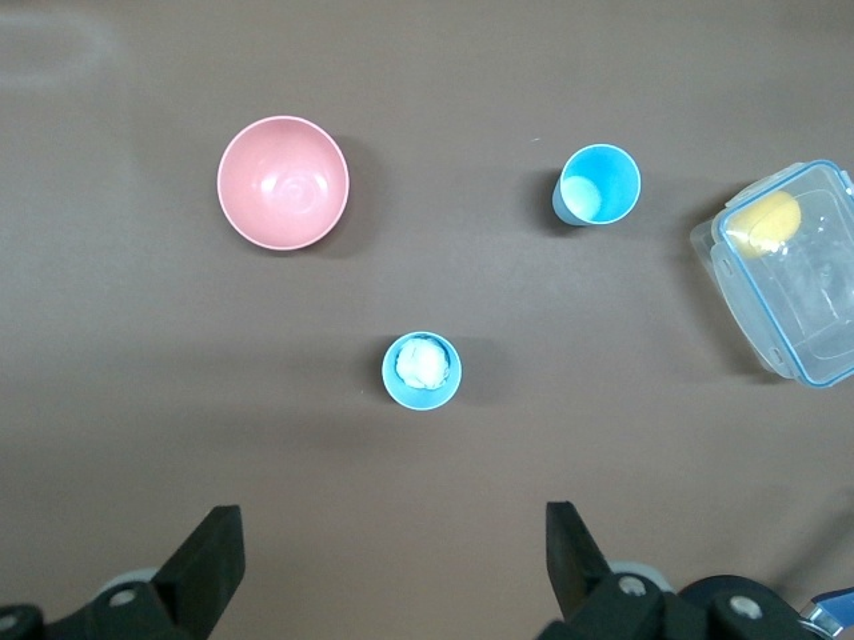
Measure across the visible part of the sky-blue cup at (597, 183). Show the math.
Actual size ≈ 8.5 cm
Edge pixels: (597, 144), (597, 224)
Size in pixels = 224 - 144 = 80 px
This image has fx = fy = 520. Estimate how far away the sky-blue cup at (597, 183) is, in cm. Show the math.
Distance = focal length · actual size / size in pixels = 520 · 8.5 / 80 = 55.2 cm
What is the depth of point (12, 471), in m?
0.597
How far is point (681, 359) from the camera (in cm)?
57.8
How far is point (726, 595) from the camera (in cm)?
9.9
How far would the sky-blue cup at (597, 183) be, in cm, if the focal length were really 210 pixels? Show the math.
Distance = focal length · actual size / size in pixels = 210 · 8.5 / 80 = 22.3 cm
